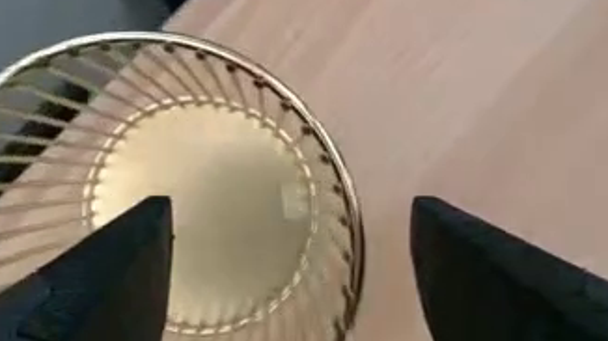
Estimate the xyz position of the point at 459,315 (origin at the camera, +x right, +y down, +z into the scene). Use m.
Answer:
(0.021, 0.020, 0.087)

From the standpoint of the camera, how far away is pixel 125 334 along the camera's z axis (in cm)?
6.9

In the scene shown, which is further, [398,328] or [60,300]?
[398,328]

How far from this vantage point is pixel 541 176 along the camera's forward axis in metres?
0.21

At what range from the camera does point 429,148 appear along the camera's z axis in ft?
0.68

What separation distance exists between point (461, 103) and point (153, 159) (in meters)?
0.10

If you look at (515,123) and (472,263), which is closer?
(472,263)

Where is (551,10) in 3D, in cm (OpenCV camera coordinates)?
(8.3, -5.4, 20.8)

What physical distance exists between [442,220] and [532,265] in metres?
0.02

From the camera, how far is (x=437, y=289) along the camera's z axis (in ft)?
0.31

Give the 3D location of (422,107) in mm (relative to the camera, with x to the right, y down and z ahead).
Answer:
(39, -22, 206)

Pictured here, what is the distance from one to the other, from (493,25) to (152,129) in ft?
0.39

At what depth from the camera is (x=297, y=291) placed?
201mm

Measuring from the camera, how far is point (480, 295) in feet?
0.27

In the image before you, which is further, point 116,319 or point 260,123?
point 260,123

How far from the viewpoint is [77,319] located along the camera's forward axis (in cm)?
6.1

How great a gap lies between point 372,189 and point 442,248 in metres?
0.11

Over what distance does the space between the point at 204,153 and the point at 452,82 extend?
0.283 feet

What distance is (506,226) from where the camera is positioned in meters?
0.21

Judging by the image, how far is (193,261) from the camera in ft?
0.66
